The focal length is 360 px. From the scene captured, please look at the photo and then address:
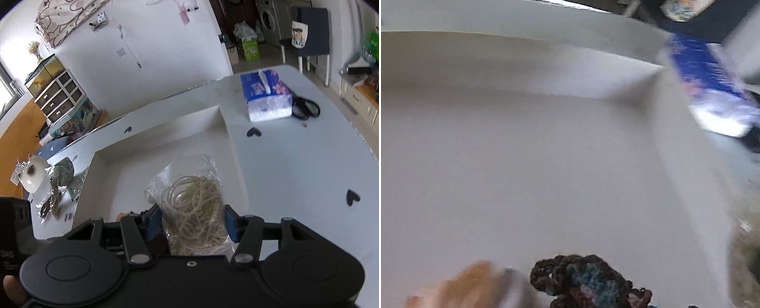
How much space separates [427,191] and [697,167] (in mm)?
200

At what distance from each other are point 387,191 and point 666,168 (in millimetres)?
219

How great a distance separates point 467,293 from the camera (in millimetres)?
134

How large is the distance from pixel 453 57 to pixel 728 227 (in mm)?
242

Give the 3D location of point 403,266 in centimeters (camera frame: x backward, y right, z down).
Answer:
(-16.9, -9.1, 5.4)

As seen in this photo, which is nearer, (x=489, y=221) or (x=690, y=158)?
(x=489, y=221)

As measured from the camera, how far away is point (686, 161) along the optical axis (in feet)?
0.937

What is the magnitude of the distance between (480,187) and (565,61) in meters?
0.132

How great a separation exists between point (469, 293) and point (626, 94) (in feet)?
0.806

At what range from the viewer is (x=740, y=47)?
1.604 metres

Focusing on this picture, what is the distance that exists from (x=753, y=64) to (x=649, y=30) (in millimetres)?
1379

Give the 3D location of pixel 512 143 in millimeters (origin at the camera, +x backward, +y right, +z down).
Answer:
(-255, -41, -9)

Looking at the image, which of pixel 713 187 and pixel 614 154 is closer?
pixel 713 187

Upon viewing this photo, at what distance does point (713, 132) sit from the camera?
14.95 inches

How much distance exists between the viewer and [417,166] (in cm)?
21.4

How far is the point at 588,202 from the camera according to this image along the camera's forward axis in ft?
0.796

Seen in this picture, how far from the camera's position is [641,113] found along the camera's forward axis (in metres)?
0.338

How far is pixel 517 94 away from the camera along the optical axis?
29.2 centimetres

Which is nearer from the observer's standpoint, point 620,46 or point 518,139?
point 518,139

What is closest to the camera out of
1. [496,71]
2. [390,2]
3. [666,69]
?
[496,71]

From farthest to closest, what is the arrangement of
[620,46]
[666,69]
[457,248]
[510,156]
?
[620,46], [666,69], [510,156], [457,248]

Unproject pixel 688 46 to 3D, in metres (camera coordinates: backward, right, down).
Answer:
(-0.384, 0.129, -0.130)

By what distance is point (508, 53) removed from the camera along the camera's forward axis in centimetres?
27.2
